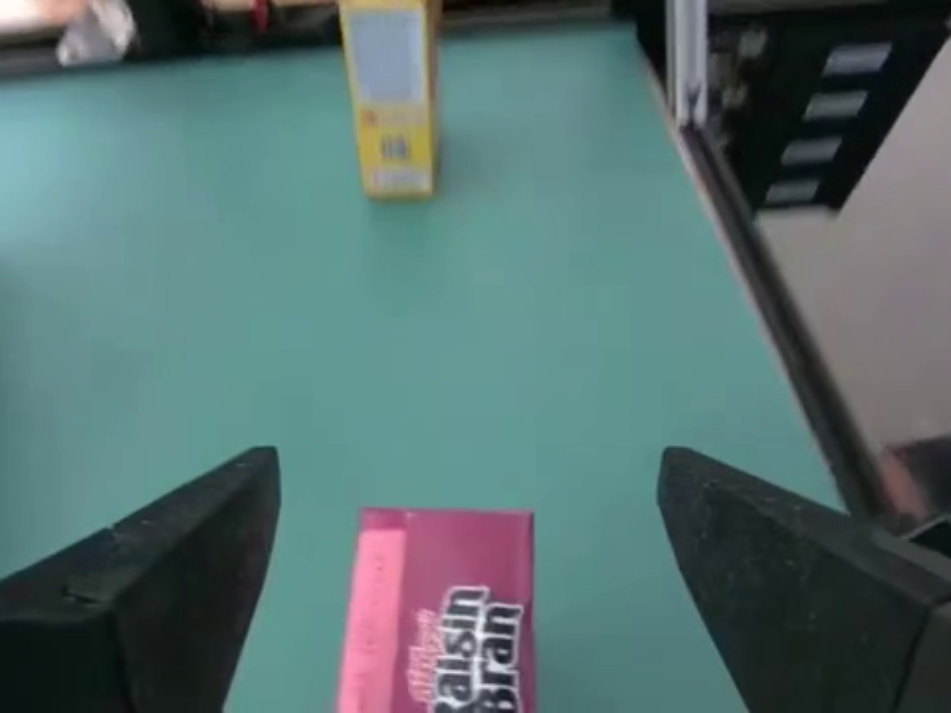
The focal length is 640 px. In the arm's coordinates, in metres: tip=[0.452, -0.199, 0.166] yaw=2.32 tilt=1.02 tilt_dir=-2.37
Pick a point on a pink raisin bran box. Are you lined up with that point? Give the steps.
Pink raisin bran box: pixel (436, 652)
Where the gripper would land if lowered straight down: (468, 561)
Offset right in the image ≈ -0.006 m
Offset up in the image ≈ -0.019 m
Image right, in the arm's axes = (cos(yaw), sin(yaw)) = (cos(2.32), sin(2.32)) = (-0.681, 0.732)
Image up, in the arm's axes = (-sin(yaw), cos(yaw)) = (-0.732, -0.681)
Move = offset right * image right + offset up * image up = -0.006 * (-0.681, 0.732) + (-0.019) * (-0.732, -0.681) = (0.018, 0.009) m
New position = tip + move = (0.452, -0.199) + (0.018, 0.009) = (0.470, -0.190) m
Distance to move = sqrt(0.018^2 + 0.009^2) = 0.02012 m
Lined up (within 0.02 m)? 0.02012 >= 0.02, so no
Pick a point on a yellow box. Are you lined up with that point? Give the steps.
Yellow box: pixel (383, 70)
Where the gripper would land if lowered straight down: (468, 561)
Offset right in the image ≈ -0.028 m
Offset up in the image ≈ 0.265 m
Image right, in the arm's axes = (cos(yaw), sin(yaw)) = (cos(2.32), sin(2.32)) = (-0.681, 0.732)
Image up, in the arm's axes = (-sin(yaw), cos(yaw)) = (-0.732, -0.681)
Move = offset right * image right + offset up * image up = -0.028 * (-0.681, 0.732) + 0.265 * (-0.732, -0.681) = (-0.175, -0.201) m
New position = tip + move = (0.452, -0.199) + (-0.175, -0.201) = (0.277, -0.400) m
Distance to move = sqrt((-0.175)^2 + (-0.201)^2) = 0.267 m
Lined up (within 0.02 m)? 0.267 >= 0.02, so no
